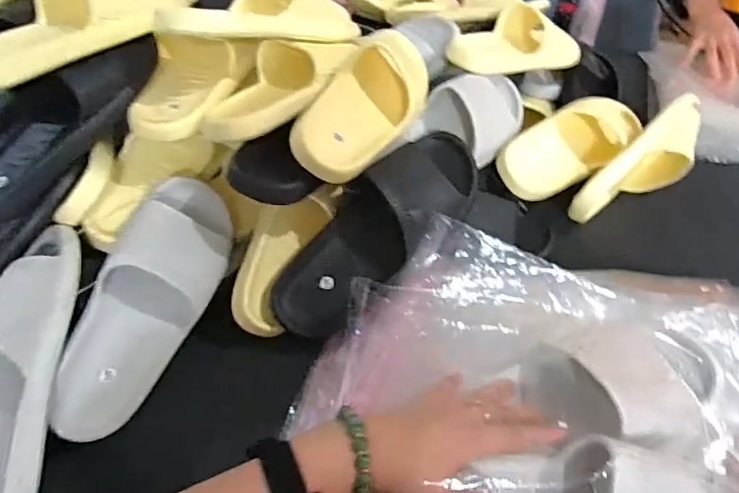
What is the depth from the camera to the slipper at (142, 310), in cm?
53.1
